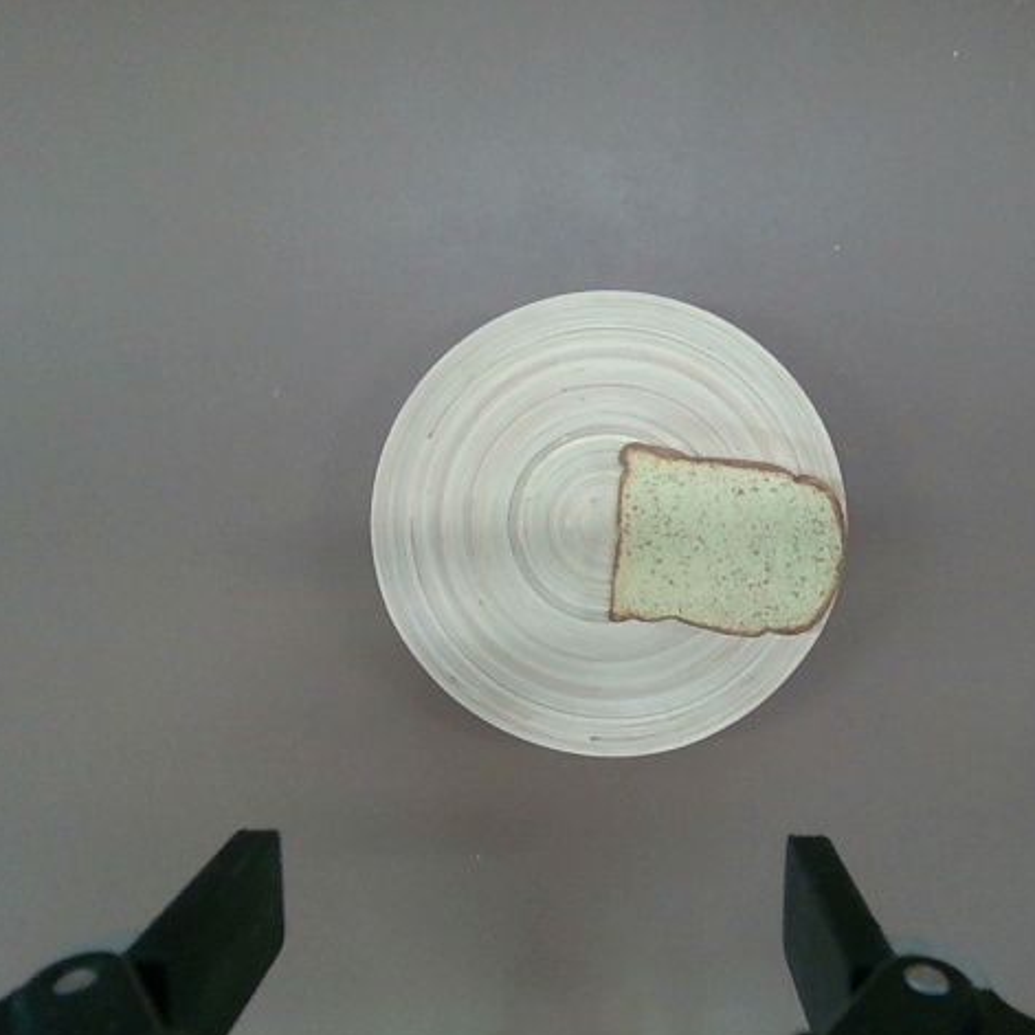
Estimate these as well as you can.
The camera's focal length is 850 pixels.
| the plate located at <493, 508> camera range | 56 centimeters |
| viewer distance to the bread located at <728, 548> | 53 centimeters |
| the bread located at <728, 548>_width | 14 centimeters |
